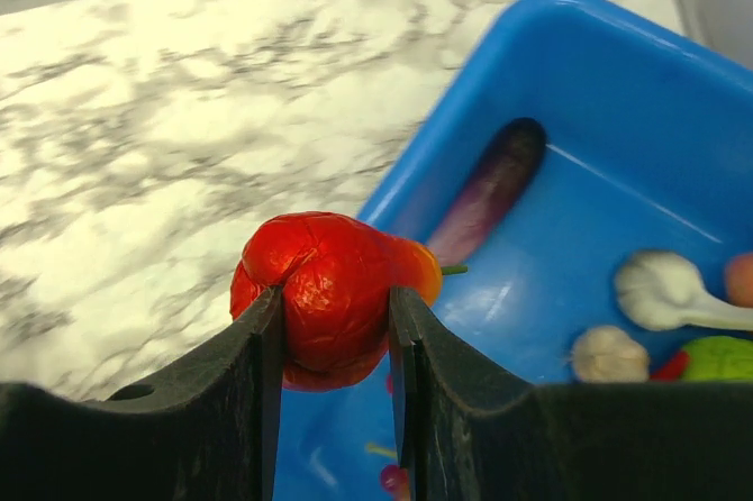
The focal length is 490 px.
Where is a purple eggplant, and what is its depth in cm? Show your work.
Position in the image: (509, 163)
Edge pixels: (468, 179), (510, 207)
Apparent span = √((510 - 468)² + (207 - 179)²) = 50 px
Physical span ≈ 3.7 cm
Depth = focal length · physical span / apparent span = 490 · 3.7 / 50 = 36.3 cm
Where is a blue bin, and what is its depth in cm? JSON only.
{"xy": [688, 169], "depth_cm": 33.0}
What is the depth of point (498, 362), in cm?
36.6
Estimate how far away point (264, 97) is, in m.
0.440
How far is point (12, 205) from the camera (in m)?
0.451
